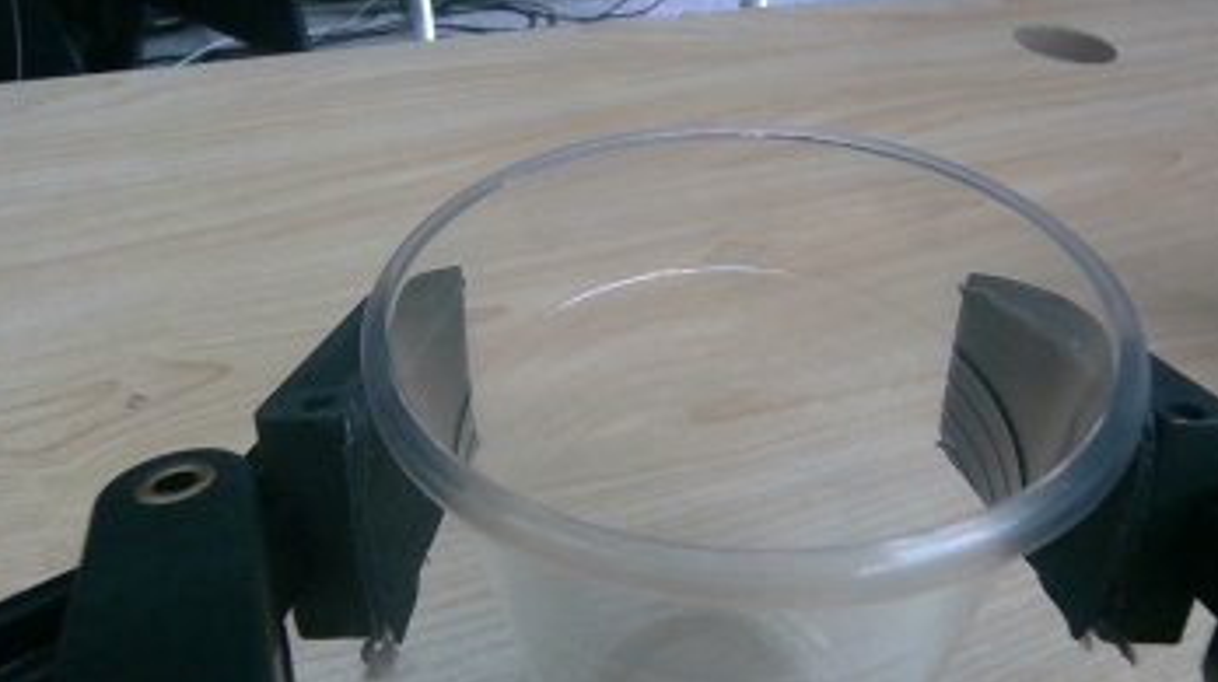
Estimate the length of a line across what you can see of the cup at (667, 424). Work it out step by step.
Real size: about 7.0 cm
Edge pixels: (379, 424), (1139, 424)
Size in pixels = 1139 - 379 = 760 px
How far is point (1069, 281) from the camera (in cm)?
8.8
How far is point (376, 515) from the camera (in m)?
0.075
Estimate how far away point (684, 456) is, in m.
0.178
